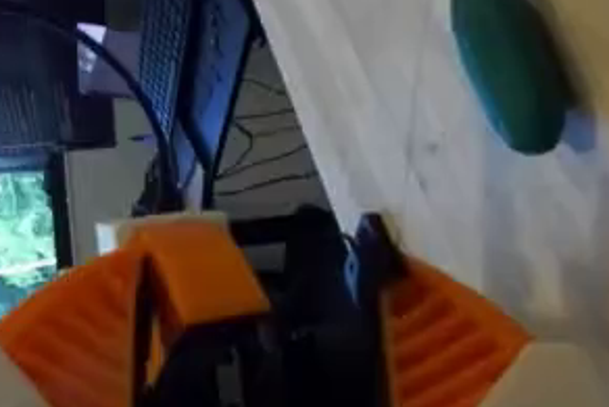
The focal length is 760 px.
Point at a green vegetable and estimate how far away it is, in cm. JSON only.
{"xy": [507, 55], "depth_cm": 29.5}
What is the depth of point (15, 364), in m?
0.132
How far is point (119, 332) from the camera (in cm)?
14.1
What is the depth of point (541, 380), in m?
0.129
